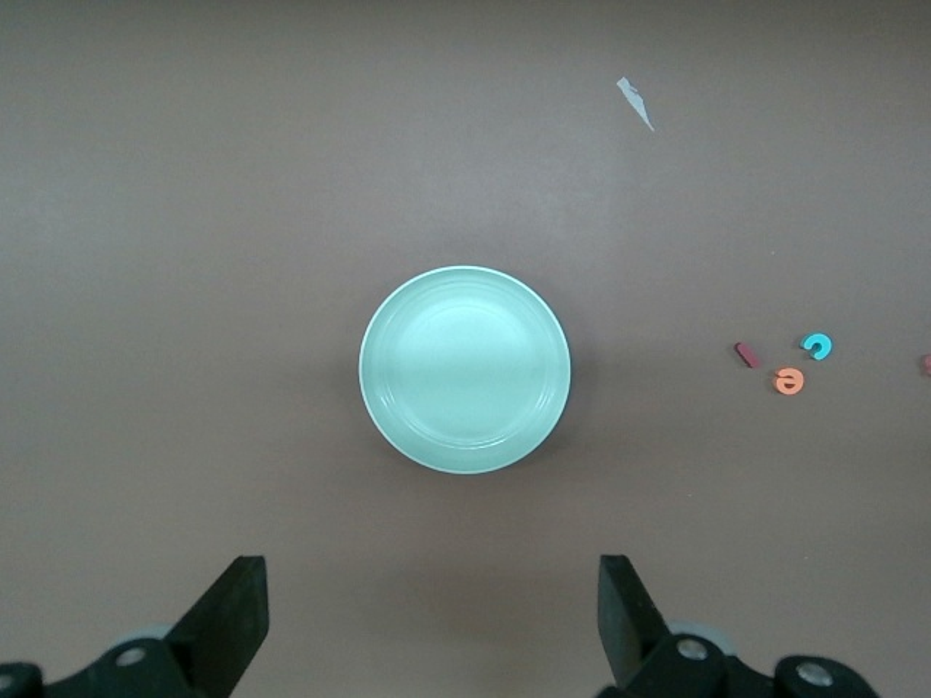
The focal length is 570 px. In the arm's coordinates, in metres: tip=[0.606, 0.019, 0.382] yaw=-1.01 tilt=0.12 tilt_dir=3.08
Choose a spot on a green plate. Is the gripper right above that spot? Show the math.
Green plate: at (463, 356)
Spot straight below the gripper: (486, 346)
Error right in the image ≈ -0.022 m
Error up in the image ≈ -0.009 m
Image right, in the arm's axes = (cos(yaw), sin(yaw)) = (cos(-1.01), sin(-1.01)) = (0.532, -0.847)
Image up, in the arm's axes = (-sin(yaw), cos(yaw)) = (0.847, 0.532)
Move = error right * image right + error up * image up = -0.022 * (0.532, -0.847) + (-0.009) * (0.847, 0.532) = (-0.019, 0.014) m
New position = tip + move = (0.606, 0.019) + (-0.019, 0.014) = (0.587, 0.033) m
Length of the move = sqrt((-0.019)^2 + 0.014^2) = 0.024 m
Lined up (within 0.02 m)? 0.024 >= 0.02, so no
